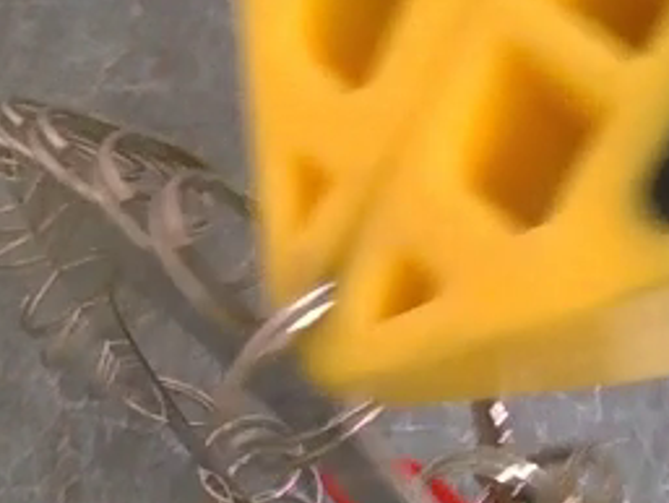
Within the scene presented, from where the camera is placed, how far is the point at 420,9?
2.92 inches

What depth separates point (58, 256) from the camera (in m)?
0.254

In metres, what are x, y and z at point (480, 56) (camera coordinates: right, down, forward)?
(0.010, -0.013, 0.071)

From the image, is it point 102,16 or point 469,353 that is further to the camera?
point 102,16

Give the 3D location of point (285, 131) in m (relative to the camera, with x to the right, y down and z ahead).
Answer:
(-0.004, -0.010, 0.084)

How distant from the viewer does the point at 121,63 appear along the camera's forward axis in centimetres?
28.2

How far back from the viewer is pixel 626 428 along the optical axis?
23.9cm

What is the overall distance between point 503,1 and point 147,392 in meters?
0.185

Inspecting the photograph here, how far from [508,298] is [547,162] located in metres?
0.012

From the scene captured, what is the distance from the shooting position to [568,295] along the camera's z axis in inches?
2.64

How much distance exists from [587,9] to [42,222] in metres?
0.206

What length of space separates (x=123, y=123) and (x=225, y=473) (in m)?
0.100

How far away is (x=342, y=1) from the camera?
8.4 cm

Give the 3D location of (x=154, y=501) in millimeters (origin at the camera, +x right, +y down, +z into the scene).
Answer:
(-40, 55, 227)

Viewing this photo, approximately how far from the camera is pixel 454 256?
2.88 inches

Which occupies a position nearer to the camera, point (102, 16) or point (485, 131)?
point (485, 131)

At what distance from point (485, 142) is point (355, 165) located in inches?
0.42

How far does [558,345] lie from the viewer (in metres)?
0.074

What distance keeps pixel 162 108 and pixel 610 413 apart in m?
0.140

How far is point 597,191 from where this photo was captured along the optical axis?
2.56 inches
